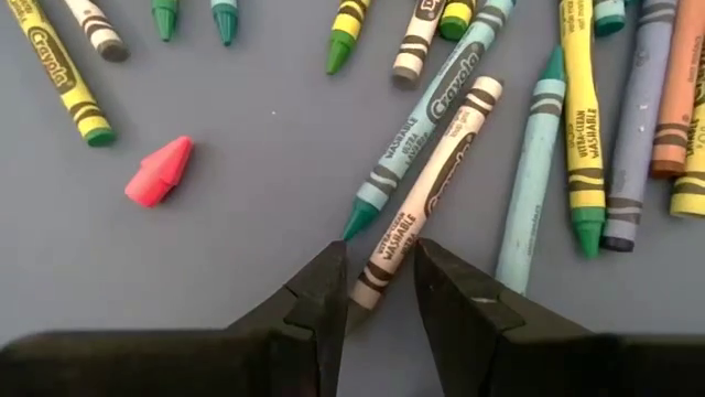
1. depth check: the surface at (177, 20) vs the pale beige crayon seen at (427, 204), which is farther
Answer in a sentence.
Of the surface at (177, 20) and the pale beige crayon seen at (427, 204), the one farther from the camera is the surface at (177, 20).
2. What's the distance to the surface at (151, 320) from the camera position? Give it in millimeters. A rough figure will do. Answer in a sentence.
Relative to the camera, the surface at (151, 320) sits at a depth of 108 millimeters.
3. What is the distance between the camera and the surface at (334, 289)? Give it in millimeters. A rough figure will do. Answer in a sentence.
The range from the camera to the surface at (334, 289) is 73 millimeters.
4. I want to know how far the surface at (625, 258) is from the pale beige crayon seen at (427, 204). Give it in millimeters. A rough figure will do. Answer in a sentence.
The distance from the surface at (625, 258) to the pale beige crayon seen at (427, 204) is 56 millimeters.
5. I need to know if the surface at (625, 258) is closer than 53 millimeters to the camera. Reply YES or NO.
NO.
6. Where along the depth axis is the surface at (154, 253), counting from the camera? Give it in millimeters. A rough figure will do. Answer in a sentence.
From where the picture was taken, the surface at (154, 253) is about 111 millimeters away.
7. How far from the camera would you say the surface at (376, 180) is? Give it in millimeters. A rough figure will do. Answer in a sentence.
The distance between the lens and the surface at (376, 180) is 102 millimeters.
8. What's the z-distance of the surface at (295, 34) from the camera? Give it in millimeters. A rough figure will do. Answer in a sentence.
From the look of it, the surface at (295, 34) is 114 millimeters from the camera.
